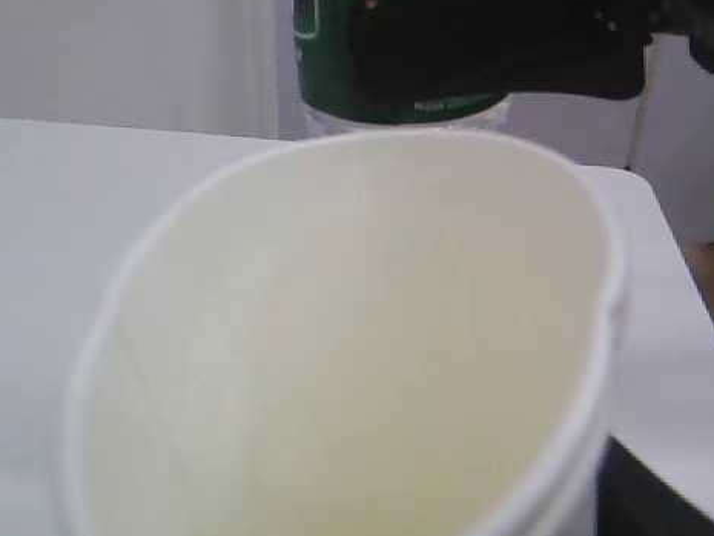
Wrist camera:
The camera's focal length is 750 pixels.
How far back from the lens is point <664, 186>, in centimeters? The depth is 168.7 centimeters.
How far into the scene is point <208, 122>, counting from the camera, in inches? Somewhere near 46.8 inches.
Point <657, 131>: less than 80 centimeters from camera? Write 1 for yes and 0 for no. 0
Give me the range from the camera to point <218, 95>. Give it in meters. Around 1.207 meters.
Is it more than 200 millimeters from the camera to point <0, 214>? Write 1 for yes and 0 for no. 1
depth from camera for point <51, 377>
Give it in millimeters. That's 325 millimeters.
